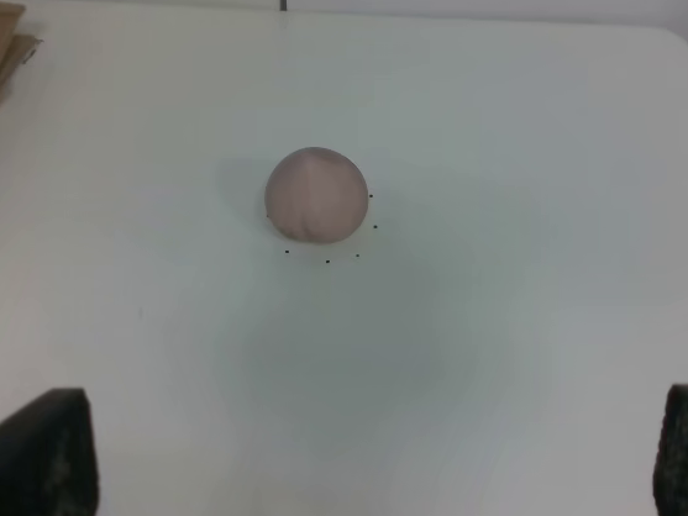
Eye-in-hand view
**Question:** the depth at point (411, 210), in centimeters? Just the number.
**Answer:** 52.9

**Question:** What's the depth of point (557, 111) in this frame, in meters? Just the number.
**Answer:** 0.603

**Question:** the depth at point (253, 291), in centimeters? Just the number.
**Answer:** 48.1

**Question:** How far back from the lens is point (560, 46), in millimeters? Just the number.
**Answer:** 664

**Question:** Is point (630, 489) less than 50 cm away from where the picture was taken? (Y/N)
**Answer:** Y.

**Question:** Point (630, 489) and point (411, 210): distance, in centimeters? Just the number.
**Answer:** 22.8

